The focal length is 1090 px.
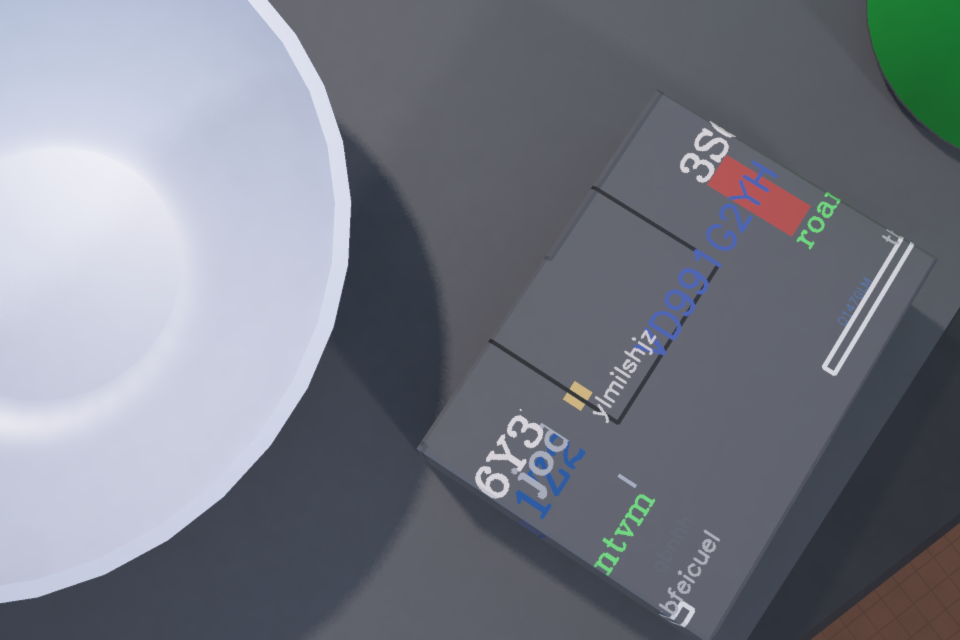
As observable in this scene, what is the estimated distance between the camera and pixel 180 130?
241 millimetres

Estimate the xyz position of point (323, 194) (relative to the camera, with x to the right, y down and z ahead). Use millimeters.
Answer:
(-30, -24, 211)

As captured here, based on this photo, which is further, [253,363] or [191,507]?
[253,363]

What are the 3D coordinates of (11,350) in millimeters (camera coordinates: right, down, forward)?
(-100, 7, 234)

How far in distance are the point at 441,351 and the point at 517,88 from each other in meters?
0.064

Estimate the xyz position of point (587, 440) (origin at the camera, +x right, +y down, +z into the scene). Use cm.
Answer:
(2.0, 2.3, 20.8)

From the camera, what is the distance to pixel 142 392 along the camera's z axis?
0.761 ft

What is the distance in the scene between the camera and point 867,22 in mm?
249

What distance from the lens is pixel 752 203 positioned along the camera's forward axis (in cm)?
21.7

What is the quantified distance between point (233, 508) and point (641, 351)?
92 mm

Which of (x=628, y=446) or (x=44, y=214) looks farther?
(x=44, y=214)

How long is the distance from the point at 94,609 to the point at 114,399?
44 mm

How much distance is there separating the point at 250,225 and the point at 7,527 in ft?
0.252

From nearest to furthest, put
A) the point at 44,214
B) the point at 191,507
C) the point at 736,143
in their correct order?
the point at 191,507, the point at 736,143, the point at 44,214

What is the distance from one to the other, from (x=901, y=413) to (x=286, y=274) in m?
0.134

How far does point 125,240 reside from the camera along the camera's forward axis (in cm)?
23.9

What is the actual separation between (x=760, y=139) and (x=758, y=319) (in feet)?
0.181

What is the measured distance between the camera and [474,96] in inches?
9.86

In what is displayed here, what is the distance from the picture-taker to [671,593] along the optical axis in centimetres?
20.2

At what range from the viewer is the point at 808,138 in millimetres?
248

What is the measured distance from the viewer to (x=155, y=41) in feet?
0.770

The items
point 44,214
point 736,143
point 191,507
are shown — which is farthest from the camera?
point 44,214
